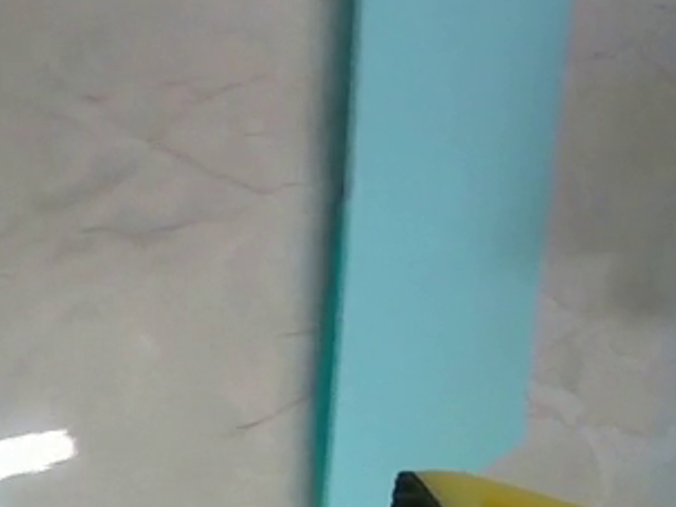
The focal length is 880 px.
- how far away is the paper at (449, 92) from the camera in this shot
Use cm.
- 21.9 cm
- Give the depth of the surface at (157, 59) relative to the camera. Use cm.
- 15.1 cm
- Judging from the image, how far is the surface at (157, 59) from the paper at (449, 92)? Use cm.
- 8.9 cm
- If I'm looking through this camera, how far away is the surface at (607, 144)? Use cm.
- 28.4 cm
- Camera-to-surface at (105, 367) range? Use cm.
- 15.6 cm
